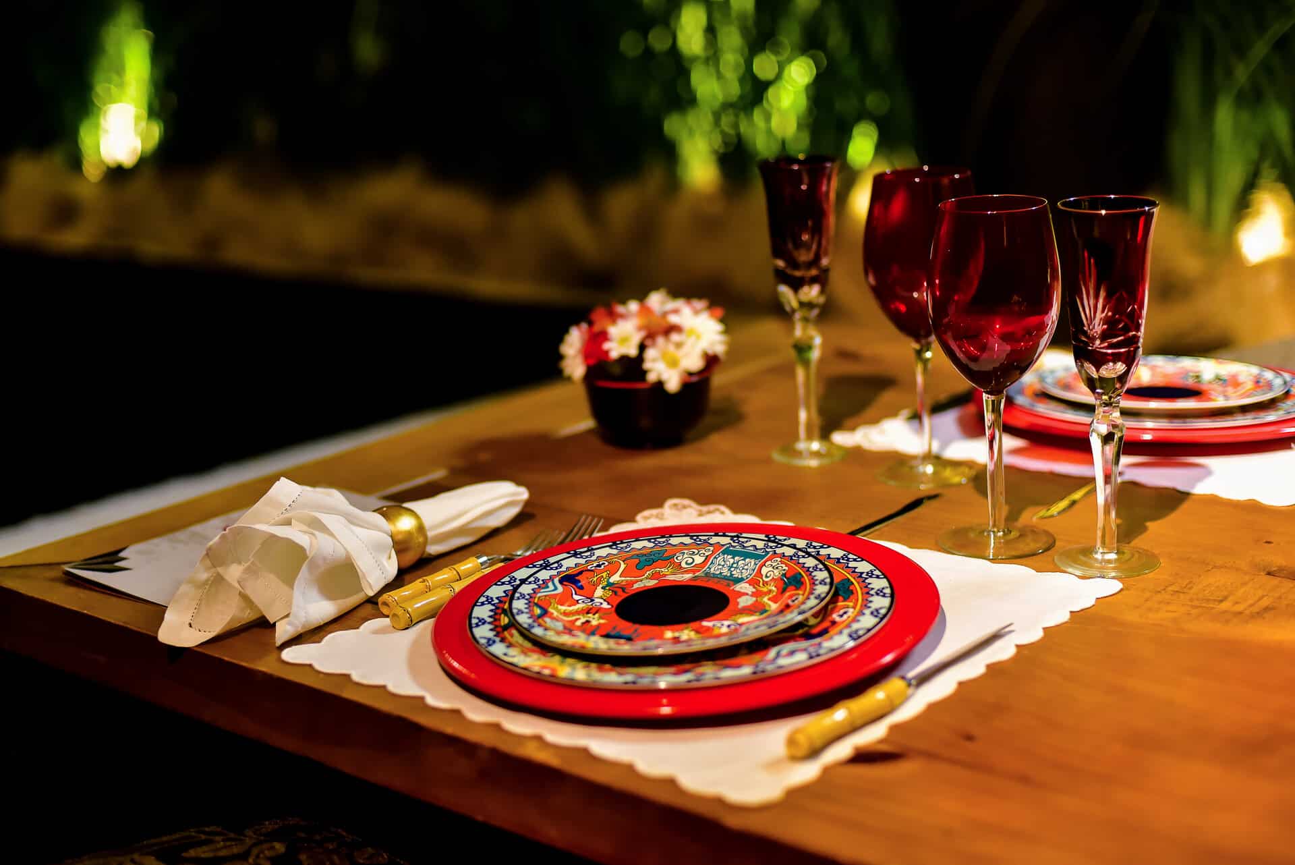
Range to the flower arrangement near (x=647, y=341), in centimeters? 171.6
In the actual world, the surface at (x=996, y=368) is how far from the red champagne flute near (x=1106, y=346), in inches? 3.1
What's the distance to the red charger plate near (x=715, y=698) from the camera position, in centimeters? 112.3
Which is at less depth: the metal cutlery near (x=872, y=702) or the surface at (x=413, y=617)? metal cutlery near (x=872, y=702)
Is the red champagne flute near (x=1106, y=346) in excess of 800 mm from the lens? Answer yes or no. Yes.
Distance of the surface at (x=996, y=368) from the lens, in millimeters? 1338
